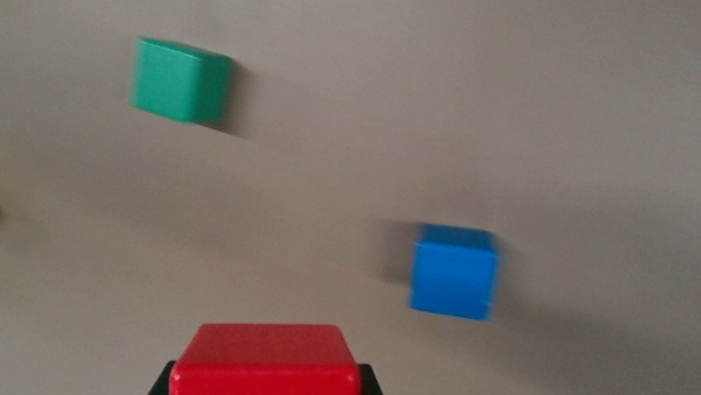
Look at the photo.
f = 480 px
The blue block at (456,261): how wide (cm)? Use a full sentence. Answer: The width across the blue block at (456,261) works out to 5.1 centimetres.
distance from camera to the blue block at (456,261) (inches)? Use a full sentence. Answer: The depth of the blue block at (456,261) is 12.2 inches.
